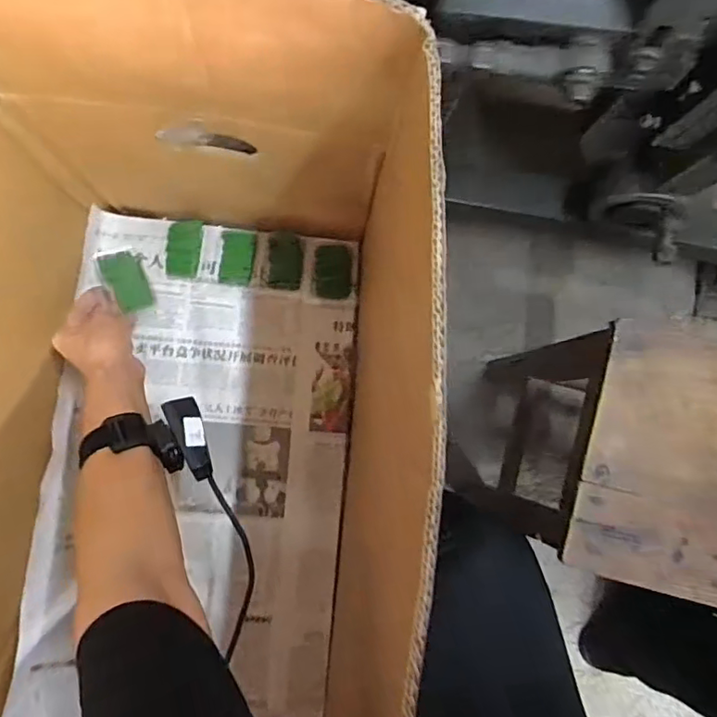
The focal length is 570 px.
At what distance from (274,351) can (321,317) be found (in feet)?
0.228

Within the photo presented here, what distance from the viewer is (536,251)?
1.103 metres

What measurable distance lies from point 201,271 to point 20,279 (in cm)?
19.3

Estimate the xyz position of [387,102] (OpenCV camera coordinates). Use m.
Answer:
(0.020, -0.178, 0.396)

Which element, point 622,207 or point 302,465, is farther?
point 622,207

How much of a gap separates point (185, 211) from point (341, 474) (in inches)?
13.86

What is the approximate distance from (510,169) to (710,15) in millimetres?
574

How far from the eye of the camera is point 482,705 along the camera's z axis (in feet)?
1.564

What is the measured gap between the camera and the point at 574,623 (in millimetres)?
1063

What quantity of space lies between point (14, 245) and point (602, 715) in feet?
4.041

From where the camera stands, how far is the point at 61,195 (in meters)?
0.572

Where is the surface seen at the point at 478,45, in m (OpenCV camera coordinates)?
(0.098, -0.254, 0.464)

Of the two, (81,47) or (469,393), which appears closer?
(81,47)

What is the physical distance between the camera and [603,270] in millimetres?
1146

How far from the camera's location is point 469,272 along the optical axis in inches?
43.18

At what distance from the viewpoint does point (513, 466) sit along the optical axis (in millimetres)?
849

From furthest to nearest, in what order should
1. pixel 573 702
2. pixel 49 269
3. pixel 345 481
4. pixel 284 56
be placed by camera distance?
pixel 345 481, pixel 49 269, pixel 573 702, pixel 284 56

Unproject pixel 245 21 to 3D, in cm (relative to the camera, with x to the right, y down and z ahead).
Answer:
(-6.8, -20.1, 34.0)

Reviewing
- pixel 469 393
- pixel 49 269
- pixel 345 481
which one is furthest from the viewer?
pixel 469 393

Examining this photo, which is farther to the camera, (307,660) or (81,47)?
(307,660)

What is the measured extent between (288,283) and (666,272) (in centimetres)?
82.3

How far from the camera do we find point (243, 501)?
25.73 inches

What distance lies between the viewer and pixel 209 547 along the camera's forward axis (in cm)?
64.1
